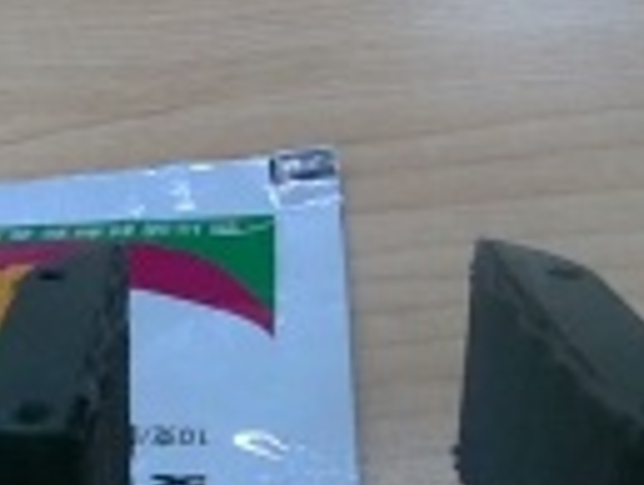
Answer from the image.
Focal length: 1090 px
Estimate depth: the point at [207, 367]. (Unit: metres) about 0.145 metres
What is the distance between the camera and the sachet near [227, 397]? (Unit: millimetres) about 142 millimetres
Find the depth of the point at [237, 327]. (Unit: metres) about 0.149 metres
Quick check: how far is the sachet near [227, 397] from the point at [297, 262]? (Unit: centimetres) about 2.4 centimetres
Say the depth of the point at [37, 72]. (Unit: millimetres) about 195 millimetres
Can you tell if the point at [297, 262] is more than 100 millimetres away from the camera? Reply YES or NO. YES
